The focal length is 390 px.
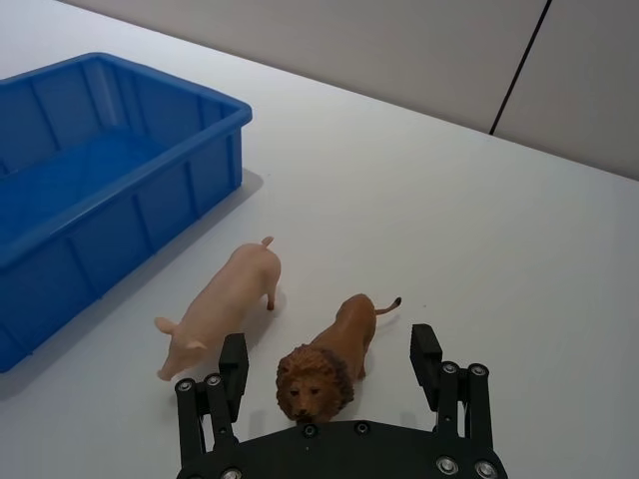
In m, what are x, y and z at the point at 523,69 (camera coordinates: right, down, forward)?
(0.226, -0.187, 0.427)

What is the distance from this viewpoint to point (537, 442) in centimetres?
21.5

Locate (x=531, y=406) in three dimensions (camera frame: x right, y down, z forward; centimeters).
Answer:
(12.6, 9.8, 23.0)

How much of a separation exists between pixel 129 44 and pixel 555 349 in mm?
637

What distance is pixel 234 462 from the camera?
0.103m

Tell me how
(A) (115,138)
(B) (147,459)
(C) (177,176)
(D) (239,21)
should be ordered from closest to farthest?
(B) (147,459) → (C) (177,176) → (A) (115,138) → (D) (239,21)

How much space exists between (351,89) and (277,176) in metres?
0.235

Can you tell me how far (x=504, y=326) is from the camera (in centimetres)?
27.0

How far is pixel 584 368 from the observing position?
0.828 feet

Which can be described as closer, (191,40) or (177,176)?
(177,176)

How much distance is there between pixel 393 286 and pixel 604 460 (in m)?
0.151

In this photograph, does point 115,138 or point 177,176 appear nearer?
point 177,176

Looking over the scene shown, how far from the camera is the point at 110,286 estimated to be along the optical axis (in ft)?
0.836

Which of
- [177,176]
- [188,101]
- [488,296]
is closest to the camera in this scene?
[177,176]

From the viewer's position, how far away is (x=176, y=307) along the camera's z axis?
253 mm

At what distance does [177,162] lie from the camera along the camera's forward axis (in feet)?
0.835

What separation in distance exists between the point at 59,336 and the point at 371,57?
0.450 m

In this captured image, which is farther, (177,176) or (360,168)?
(360,168)

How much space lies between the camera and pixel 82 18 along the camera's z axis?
618mm

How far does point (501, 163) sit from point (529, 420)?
0.946ft

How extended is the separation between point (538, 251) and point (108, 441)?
1.094 ft

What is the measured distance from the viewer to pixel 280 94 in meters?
0.493

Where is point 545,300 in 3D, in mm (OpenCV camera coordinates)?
(170, 45, 291)
